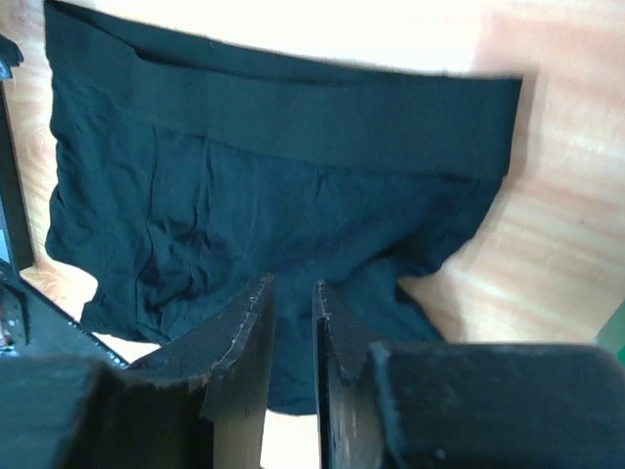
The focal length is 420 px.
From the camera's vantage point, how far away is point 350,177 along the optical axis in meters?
0.199

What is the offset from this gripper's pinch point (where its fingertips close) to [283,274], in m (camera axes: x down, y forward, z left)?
(0.004, 0.078, 0.008)

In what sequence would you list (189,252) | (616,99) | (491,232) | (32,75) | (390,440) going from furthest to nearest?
(32,75), (189,252), (491,232), (616,99), (390,440)

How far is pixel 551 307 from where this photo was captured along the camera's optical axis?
172mm

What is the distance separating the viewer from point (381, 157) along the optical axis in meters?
0.186

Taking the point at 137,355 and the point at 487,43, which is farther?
the point at 137,355

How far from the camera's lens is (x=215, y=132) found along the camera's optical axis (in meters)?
0.236

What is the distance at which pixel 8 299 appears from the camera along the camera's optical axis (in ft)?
1.582

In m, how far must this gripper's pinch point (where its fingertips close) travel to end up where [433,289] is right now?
0.081

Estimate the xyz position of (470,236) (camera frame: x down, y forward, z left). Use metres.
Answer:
(0.001, 0.176, -0.066)

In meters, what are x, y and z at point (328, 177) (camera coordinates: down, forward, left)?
(-0.028, 0.206, -0.008)

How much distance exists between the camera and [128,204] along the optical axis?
11.82 inches

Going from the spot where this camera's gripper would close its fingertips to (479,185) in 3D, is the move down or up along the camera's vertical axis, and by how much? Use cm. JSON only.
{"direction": "up", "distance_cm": 3.7}

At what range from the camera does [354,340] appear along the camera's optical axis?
8.6 centimetres

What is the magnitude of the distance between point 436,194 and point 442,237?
0.019m

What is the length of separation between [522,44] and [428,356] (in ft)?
0.516

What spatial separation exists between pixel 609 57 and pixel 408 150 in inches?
2.94

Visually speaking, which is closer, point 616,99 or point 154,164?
point 616,99

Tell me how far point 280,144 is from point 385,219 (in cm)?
6.6

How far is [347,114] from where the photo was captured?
0.621ft

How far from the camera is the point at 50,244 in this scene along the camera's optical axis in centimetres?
35.5

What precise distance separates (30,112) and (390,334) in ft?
1.158

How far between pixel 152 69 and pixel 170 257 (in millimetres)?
119

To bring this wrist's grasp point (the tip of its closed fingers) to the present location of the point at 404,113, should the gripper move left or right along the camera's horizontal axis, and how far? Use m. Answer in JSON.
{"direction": "right", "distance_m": 0.046}

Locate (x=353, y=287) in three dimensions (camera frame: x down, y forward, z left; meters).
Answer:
(0.026, 0.202, -0.020)

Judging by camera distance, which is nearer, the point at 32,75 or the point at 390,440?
the point at 390,440

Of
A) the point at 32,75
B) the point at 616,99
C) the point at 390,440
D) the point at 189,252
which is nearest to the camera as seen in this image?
the point at 390,440
